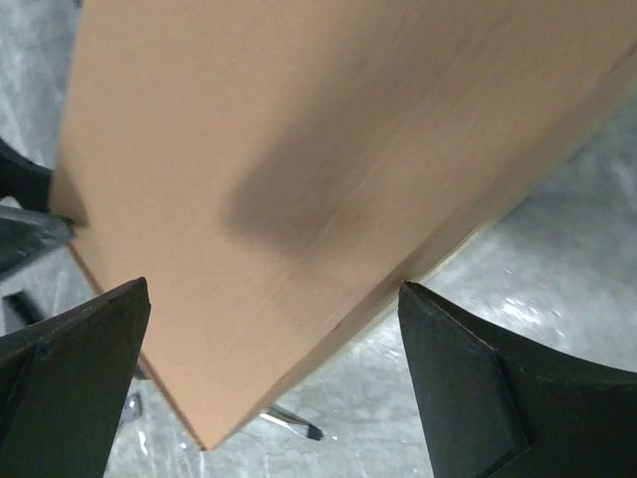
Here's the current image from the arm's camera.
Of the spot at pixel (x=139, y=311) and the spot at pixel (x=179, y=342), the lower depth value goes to the spot at pixel (x=139, y=311).
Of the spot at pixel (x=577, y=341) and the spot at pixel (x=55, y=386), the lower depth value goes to the spot at pixel (x=55, y=386).
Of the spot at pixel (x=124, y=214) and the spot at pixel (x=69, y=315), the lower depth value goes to the spot at pixel (x=69, y=315).
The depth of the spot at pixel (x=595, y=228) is 0.15 m.
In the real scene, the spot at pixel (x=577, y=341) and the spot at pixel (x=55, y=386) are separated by 0.17 m, point to point.
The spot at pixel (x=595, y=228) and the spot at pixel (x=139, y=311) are 0.16 m apart.
